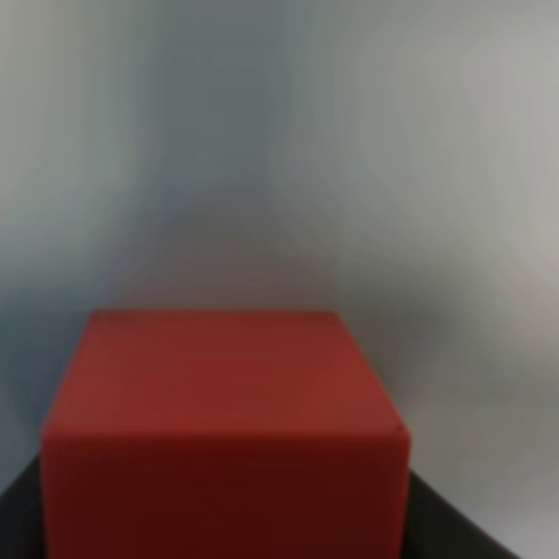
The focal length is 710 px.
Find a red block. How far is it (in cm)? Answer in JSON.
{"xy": [211, 436], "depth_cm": 8.4}
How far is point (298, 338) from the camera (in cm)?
11.3
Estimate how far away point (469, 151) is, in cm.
11.6
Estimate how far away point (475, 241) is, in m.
0.120
